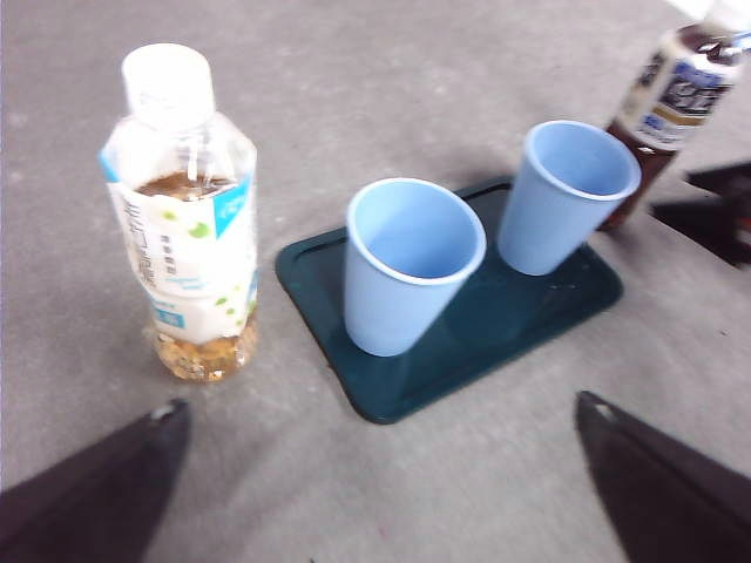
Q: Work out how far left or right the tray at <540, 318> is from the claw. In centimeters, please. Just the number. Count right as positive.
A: 12.6
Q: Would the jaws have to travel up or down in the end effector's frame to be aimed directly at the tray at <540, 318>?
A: down
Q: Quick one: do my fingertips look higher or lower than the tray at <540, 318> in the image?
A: lower
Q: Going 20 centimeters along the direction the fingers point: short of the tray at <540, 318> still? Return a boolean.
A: true
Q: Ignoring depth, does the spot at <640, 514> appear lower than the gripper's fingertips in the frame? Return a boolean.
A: true
